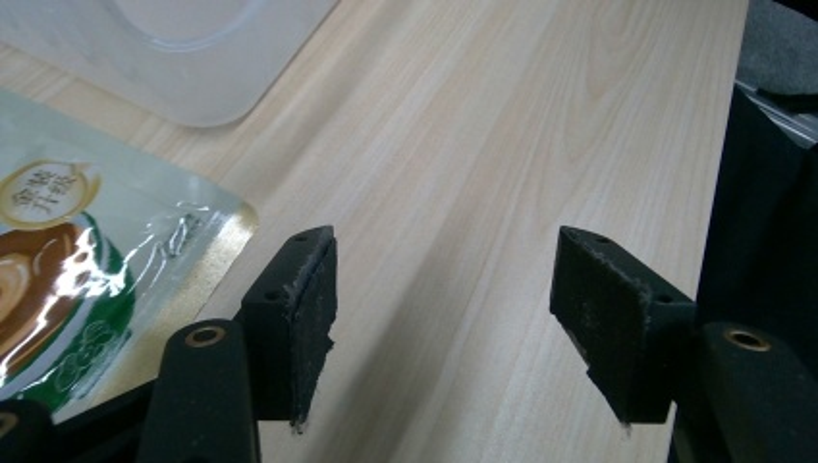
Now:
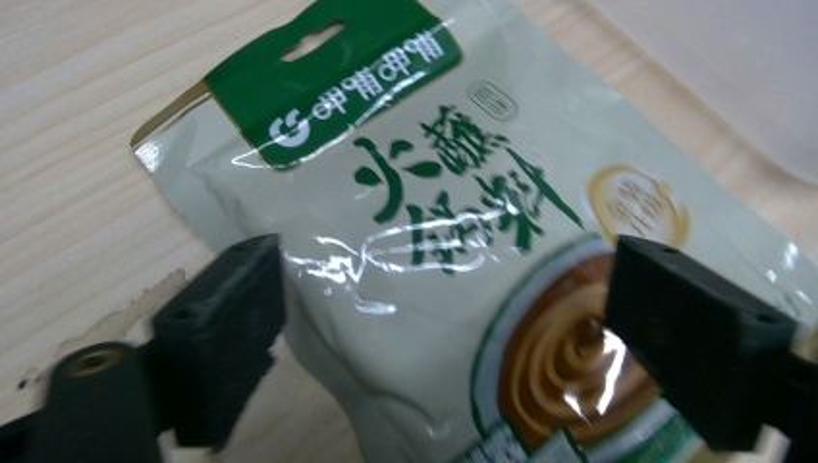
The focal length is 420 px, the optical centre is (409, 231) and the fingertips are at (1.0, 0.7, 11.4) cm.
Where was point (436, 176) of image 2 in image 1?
out of view
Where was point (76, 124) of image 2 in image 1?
out of view
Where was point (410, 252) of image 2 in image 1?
out of view
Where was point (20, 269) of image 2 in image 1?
out of view
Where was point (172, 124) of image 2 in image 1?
out of view
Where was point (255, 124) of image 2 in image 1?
out of view
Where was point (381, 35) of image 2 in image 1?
out of view
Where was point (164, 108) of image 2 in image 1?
out of view
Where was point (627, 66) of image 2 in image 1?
[59, 83]
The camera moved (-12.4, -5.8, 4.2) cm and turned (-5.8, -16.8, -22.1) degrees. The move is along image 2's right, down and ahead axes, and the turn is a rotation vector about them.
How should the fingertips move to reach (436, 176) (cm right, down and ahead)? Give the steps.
In image 1: out of view, so can't triangulate
Estimated depth ≈ 11.9 cm
Right of the camera = (x - centre x) * depth / focal length = (436 - 409) * 11.9 / 420 = 0.8 cm
Down from the camera = (y - centre y) * depth / focal length = (176 - 231) * 11.9 / 420 = -1.6 cm
From the fingertips = (right, down, depth) - fingertips = (0.8, -1.6, 11.9) - (1.0, 0.7, 11.4) = (-0.2, -2.3, 0.5) cm
Would the fingertips close on that exact spot? no
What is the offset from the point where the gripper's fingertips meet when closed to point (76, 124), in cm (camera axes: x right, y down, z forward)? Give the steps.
In image 1: out of view, so can't triangulate
Estimated depth ≈ 13.3 cm
Right of the camera ≈ -10.7 cm
Down from the camera ≈ -3.4 cm
From the fingertips = (right, down, depth) - fingertips = (-10.7, -3.4, 13.3) - (1.0, 0.7, 11.4) = (-11.7, -4.1, 1.9) cm
Would the fingertips close on that exact spot? no
